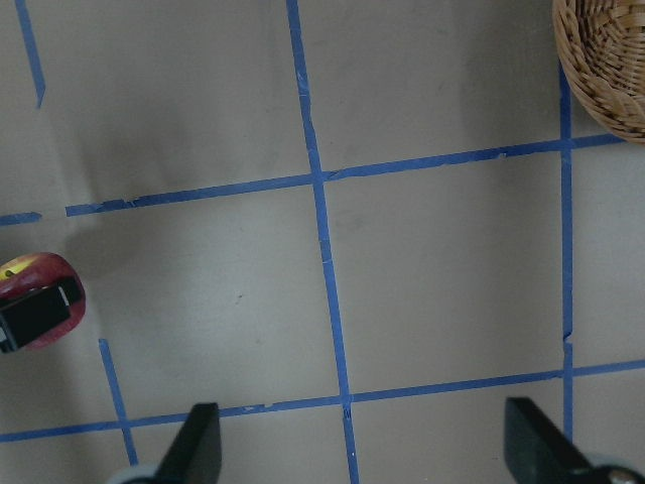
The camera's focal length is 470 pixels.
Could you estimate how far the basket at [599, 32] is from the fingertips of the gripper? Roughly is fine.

16 inches

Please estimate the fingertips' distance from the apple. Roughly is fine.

13 inches

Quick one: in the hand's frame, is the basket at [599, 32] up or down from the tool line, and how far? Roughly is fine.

up: 8 inches

